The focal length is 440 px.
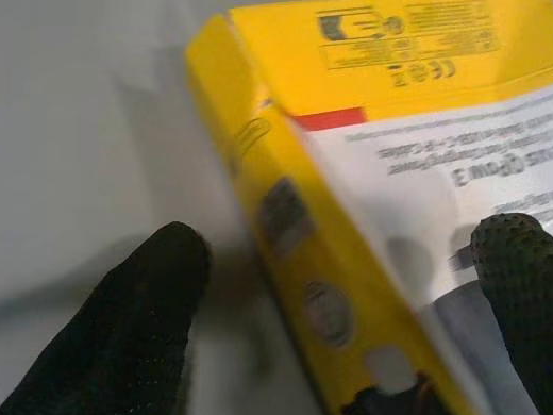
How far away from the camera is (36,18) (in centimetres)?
12.0

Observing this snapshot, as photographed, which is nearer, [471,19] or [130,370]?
[130,370]

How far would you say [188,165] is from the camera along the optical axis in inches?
4.71

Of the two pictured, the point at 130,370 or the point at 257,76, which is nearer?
the point at 130,370

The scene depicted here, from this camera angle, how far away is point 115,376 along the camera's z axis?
61 millimetres

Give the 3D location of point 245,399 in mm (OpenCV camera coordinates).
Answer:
(-7, 46, 103)

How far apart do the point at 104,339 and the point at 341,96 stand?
0.084 metres

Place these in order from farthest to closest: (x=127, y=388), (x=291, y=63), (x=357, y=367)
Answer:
(x=291, y=63) → (x=357, y=367) → (x=127, y=388)

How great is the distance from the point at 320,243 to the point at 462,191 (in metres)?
0.051

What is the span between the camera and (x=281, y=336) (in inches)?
4.33

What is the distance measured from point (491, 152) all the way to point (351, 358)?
0.077 meters

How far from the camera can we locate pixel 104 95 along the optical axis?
0.392 ft

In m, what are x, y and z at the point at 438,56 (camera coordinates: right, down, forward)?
(0.049, -0.045, 0.127)

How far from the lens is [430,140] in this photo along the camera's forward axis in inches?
4.74

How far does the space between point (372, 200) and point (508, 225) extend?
3.5 cm

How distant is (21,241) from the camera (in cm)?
10.0

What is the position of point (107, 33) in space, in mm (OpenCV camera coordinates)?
(-47, -49, 126)

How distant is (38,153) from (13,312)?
0.038 metres

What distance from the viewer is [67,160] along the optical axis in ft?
0.362

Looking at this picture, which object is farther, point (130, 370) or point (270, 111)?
point (270, 111)

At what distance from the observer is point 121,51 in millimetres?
126

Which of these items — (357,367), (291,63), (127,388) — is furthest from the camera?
(291,63)

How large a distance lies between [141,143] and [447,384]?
9.3 cm
